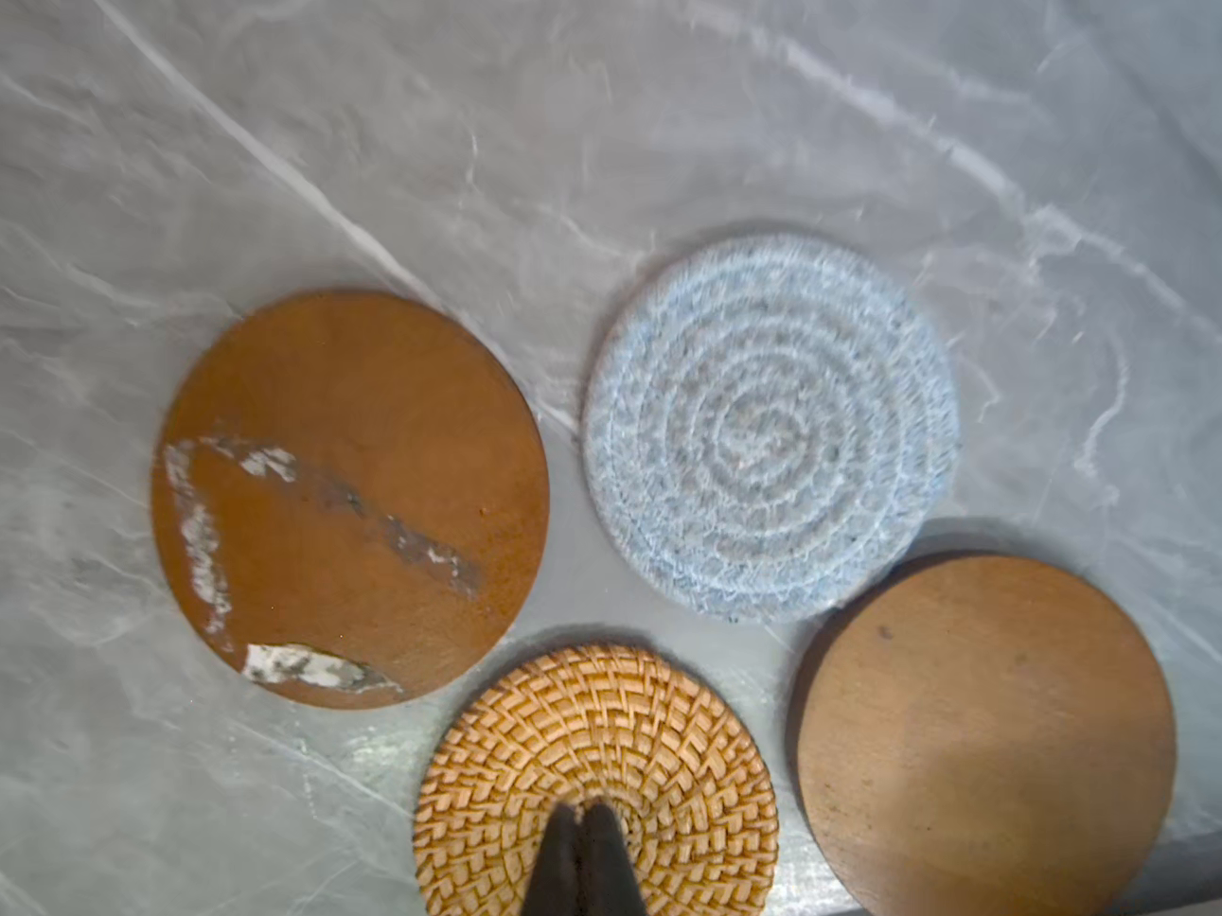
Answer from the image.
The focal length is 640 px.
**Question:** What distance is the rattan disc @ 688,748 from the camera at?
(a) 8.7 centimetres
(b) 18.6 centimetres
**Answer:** (b) 18.6 centimetres

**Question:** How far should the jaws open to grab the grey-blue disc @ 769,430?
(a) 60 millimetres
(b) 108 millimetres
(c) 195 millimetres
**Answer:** (b) 108 millimetres

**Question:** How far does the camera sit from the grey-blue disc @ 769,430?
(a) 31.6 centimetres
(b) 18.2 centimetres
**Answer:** (b) 18.2 centimetres

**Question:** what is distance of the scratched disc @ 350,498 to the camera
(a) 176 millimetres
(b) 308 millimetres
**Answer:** (a) 176 millimetres

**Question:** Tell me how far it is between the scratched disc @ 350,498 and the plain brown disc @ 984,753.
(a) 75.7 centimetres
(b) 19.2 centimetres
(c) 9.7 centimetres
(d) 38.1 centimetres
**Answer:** (b) 19.2 centimetres

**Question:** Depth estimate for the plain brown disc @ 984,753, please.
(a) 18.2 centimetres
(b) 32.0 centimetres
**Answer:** (a) 18.2 centimetres

